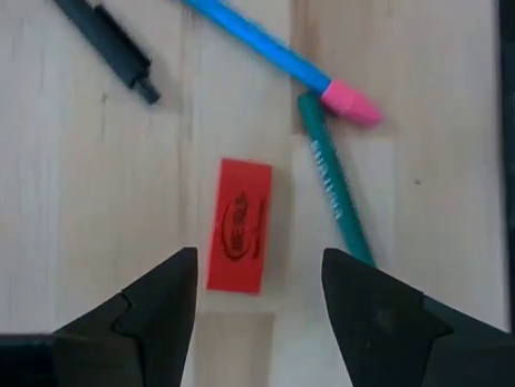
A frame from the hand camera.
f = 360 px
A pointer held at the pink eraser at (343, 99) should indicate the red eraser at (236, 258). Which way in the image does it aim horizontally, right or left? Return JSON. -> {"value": "left"}
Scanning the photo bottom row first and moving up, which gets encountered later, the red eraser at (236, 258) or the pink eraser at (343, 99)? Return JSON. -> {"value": "the pink eraser"}
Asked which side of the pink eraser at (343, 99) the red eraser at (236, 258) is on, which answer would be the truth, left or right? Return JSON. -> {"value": "left"}
